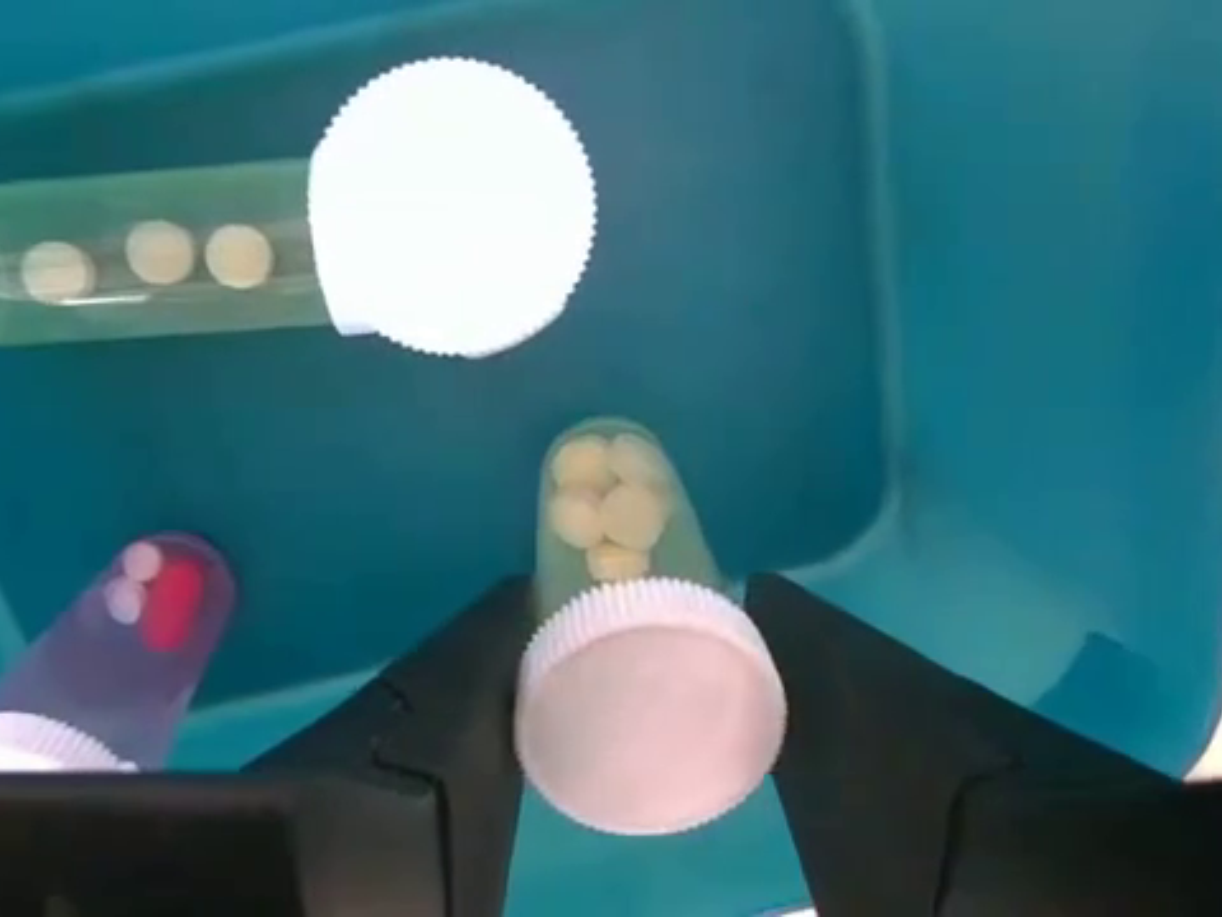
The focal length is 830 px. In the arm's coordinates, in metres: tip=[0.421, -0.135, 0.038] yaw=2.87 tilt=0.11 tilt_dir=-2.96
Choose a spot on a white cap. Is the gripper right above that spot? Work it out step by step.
White cap: at (653, 696)
Going straight down, the gripper lands at: (647, 604)
Offset right in the picture ≈ -0.005 m
Offset up in the picture ≈ 0.003 m
Picture right, in the arm's axes = (cos(yaw), sin(yaw)) = (cos(2.87), sin(2.87)) = (-0.963, 0.268)
Picture up, in the arm's axes = (-sin(yaw), cos(yaw)) = (-0.268, -0.963)
Move = offset right × picture right + offset up × picture up = -0.005 × (-0.963, 0.268) + 0.003 × (-0.268, -0.963) = (0.004, -0.004) m
Target = tip + move = (0.421, -0.135) + (0.004, -0.004) = (0.425, -0.139) m
Distance to move = √(0.004² + (-0.004)²) = 0.006 m
Lined up (within 0.02 m)? 0.006 < 0.02, so yes
